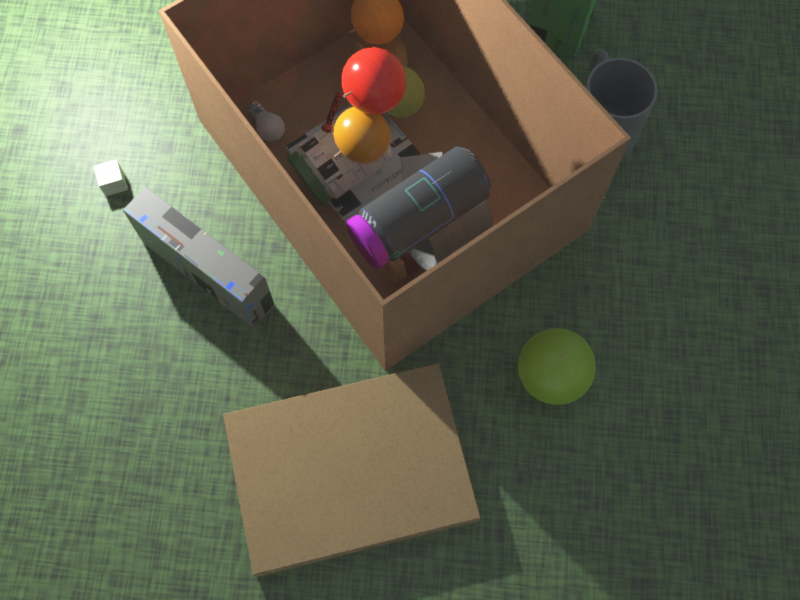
**Question:** What is the depth value of point (x=239, y=156)? A rough figure will do.
**Answer:** 1088 mm

**Question:** 2000 mm — is point (x=245, y=199) closer than that to the camera? Write 1 for yes and 0 for no.
**Answer:** 1

**Question:** Range to the box at (x=200, y=257)? A rough figure will do.
**Answer:** 1035 mm

**Question:** The cube at (x=110, y=178) or point (x=413, y=230): which one is farther away from the camera?
**Answer:** The cube at (x=110, y=178)

**Question:** The box at (x=200, y=257) from the cube at (x=110, y=178), distance? A rough figure will do.
**Answer:** 191 mm

**Question:** Depth to the bulb at (x=267, y=123), please. A rough figure will do.
**Answer:** 1153 mm

